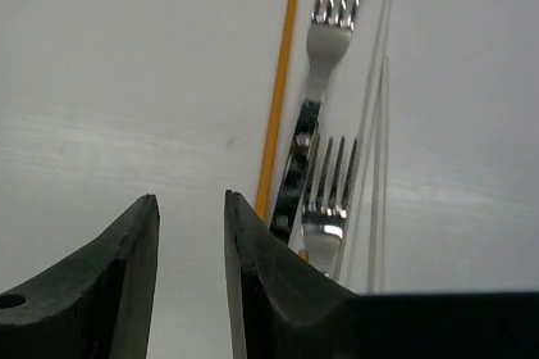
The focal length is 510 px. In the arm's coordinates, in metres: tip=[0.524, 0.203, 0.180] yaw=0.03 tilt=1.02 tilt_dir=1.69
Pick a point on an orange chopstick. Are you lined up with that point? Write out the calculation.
Orange chopstick: at (270, 149)
Where the gripper would land if it went straight down: (239, 204)
Error right in the picture ≈ 0.019 m
Error up in the picture ≈ 0.030 m
Picture right, in the arm's axes = (cos(yaw), sin(yaw)) = (cos(0.03), sin(0.03)) = (1.000, 0.030)
Picture up, in the arm's axes = (-sin(yaw), cos(yaw)) = (-0.030, 1.000)
Move = error right × picture right + error up × picture up = 0.019 × (1.000, 0.030) + 0.030 × (-0.030, 1.000) = (0.018, 0.031) m
Target = tip + move = (0.524, 0.203) + (0.018, 0.031) = (0.542, 0.234) m
Length of the move = √(0.018² + 0.031²) = 0.036 m
Lined up (within 0.02 m)? 0.036 ≥ 0.02, so no
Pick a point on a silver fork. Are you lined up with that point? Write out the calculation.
Silver fork: at (324, 222)
Where the gripper would land if it went straight down: (239, 204)
Error right in the picture ≈ 0.048 m
Error up in the picture ≈ -0.010 m
Picture right, in the arm's axes = (cos(yaw), sin(yaw)) = (cos(0.03), sin(0.03)) = (1.000, 0.030)
Picture up, in the arm's axes = (-sin(yaw), cos(yaw)) = (-0.030, 1.000)
Move = error right × picture right + error up × picture up = 0.048 × (1.000, 0.030) + (-0.010) × (-0.030, 1.000) = (0.048, -0.009) m
Target = tip + move = (0.524, 0.203) + (0.048, -0.009) = (0.572, 0.194) m
Length of the move = √(0.048² + (-0.009)²) = 0.049 m
Lined up (within 0.02 m)? 0.049 ≥ 0.02, so no
